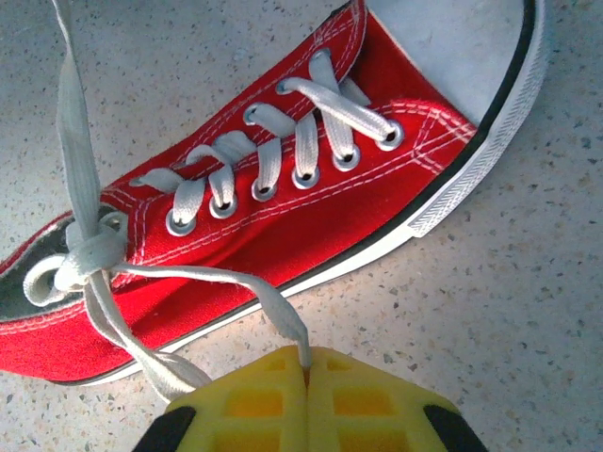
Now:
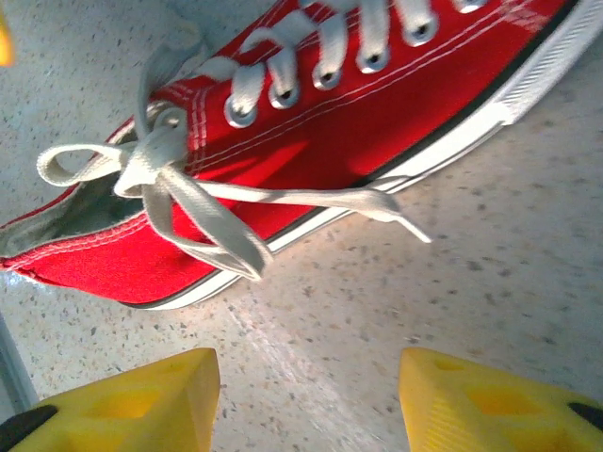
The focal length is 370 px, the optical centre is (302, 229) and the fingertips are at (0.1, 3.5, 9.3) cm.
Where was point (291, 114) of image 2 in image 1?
[228, 222]
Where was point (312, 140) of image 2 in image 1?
[246, 243]
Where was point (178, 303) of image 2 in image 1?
[107, 380]
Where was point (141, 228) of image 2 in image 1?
[74, 316]
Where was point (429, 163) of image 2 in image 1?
[351, 267]
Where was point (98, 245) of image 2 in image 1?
[26, 330]
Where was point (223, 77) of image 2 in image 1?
[167, 190]
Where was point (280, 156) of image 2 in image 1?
[215, 257]
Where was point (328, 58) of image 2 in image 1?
[265, 175]
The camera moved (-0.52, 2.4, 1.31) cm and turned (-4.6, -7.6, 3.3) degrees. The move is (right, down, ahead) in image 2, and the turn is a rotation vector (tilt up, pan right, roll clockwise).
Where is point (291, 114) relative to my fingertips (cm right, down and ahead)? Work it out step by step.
In image 1: (228, 222)
Lens distortion: small
With the camera's turn undone = (228, 222) rotated by (4.6, 7.6, -3.3) degrees = (277, 195)
Parallax in y = 195 − 114 = 81 px
Pixels from centre = 195 − 229 = -34 px
Depth = (focal length × move down − pixels from centre × move ahead) ÷ parallax = (370 × 2.4 − (-34) × 1.31) ÷ 81 = (888 − (-44.54)) ÷ 81 = 932.54 ÷ 81 = 11.5 cm
Right of the camera = (x − centre x) × depth ÷ focal length = (291 − 302) × 11.5 ÷ 370 = -0.3 cm
Down from the camera = (y − centre y) × depth ÷ focal length = (114 − 229) × 11.5 ÷ 370 = -3.6 cm
Offset = (right, down, depth) − fingertips = (-0.3, -3.6, 11.5) − (0.1, 3.5, 9.3) = (-0.4, -7.1, 2.2) cm
Between the fingers? no
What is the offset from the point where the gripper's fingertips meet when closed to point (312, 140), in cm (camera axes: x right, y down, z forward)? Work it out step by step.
In image 1: (246, 243)
Lens distortion: small
With the camera's turn undone = (246, 243) rotated by (4.6, 7.6, -3.3) degrees = (296, 215)
Parallax in y = 215 − 140 = 75 px
Pixels from centre = 215 − 229 = -14 px
Depth = (focal length × move down − pixels from centre × move ahead) ÷ parallax = (370 × 2.4 − (-14) × 1.31) ÷ 75 = (888 − (-18.34)) ÷ 75 = 906.34 ÷ 75 = 12.1 cm
Right of the camera = (x − centre x) × depth ÷ focal length = (312 − 302) × 12.1 ÷ 370 = 0.3 cm
Down from the camera = (y − centre y) × depth ÷ focal length = (140 − 229) × 12.1 ÷ 370 = -2.9 cm
Offset = (right, down, depth) − fingertips = (0.3, -2.9, 12.1) − (0.1, 3.5, 9.3) = (0.2, -6.4, 2.8) cm
Between the fingers? no
